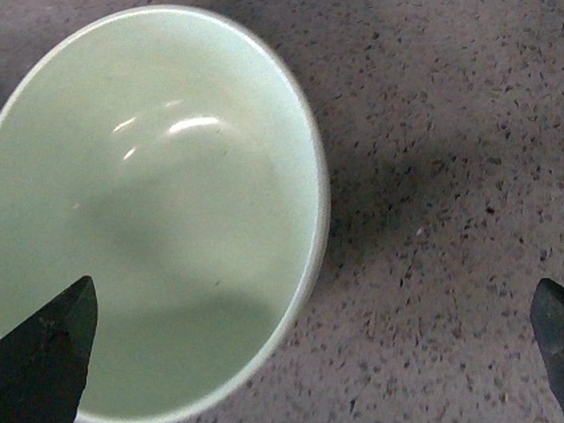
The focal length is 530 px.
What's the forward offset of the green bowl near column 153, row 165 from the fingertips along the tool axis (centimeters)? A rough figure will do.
12 cm.
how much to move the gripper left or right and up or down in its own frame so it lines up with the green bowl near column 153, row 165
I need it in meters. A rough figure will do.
Left 0.05 m, down 0.04 m.
